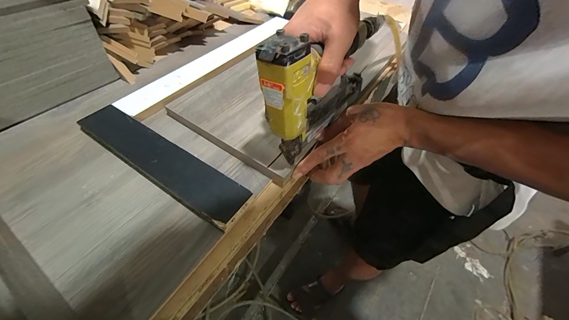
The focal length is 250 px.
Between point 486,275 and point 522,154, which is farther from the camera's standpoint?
point 486,275

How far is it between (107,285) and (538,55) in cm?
40.3

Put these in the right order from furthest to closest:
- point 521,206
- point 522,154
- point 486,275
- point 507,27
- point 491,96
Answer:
point 486,275 → point 521,206 → point 522,154 → point 491,96 → point 507,27

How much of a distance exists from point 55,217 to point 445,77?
1.482ft

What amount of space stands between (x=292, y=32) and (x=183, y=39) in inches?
15.82

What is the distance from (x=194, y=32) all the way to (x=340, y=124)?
0.435 meters

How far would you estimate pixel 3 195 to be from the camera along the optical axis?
294mm

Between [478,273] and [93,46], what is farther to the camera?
[478,273]

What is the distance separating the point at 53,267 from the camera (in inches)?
9.70

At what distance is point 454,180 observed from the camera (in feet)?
1.181

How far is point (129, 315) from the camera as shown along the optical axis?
0.735 feet

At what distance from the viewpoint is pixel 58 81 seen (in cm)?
38.8

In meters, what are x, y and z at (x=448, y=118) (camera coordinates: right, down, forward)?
(0.185, -0.047, 0.277)

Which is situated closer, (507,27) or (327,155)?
(507,27)

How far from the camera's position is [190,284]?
24.9cm

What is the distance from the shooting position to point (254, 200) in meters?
0.312

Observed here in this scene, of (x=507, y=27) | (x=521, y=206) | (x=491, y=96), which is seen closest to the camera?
(x=507, y=27)

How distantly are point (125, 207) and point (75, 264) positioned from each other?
7.0cm

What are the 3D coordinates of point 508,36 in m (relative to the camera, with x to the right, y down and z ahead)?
(0.162, -0.090, 0.178)

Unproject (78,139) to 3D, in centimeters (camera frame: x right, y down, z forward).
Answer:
(-29.8, -2.9, 35.7)

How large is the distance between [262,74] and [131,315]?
0.252 m

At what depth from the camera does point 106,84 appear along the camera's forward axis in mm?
445

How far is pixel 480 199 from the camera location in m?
0.346
